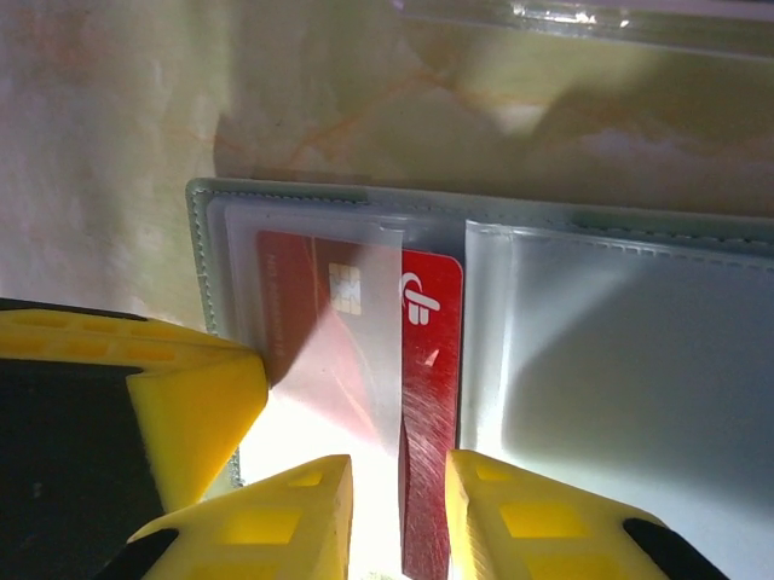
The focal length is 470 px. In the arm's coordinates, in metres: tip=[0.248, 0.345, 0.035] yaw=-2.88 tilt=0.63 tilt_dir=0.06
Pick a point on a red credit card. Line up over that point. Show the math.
Red credit card: at (431, 349)
Where the gripper would land: (430, 444)
Error right in the image ≈ 0.001 m
Error up in the image ≈ 0.023 m
Image right, in the arm's axes = (cos(yaw), sin(yaw)) = (cos(-2.88), sin(-2.88)) = (-0.966, -0.259)
Image up, in the arm's axes = (-sin(yaw), cos(yaw)) = (0.259, -0.966)
Move = error right * image right + error up * image up = 0.001 * (-0.966, -0.259) + 0.023 * (0.259, -0.966) = (0.005, -0.022) m
Target = tip + move = (0.248, 0.345) + (0.005, -0.022) = (0.253, 0.323) m
Distance to move = sqrt(0.005^2 + (-0.022)^2) = 0.023 m
Lined up before moving (within 0.02 m)? 0.023 >= 0.02, so no
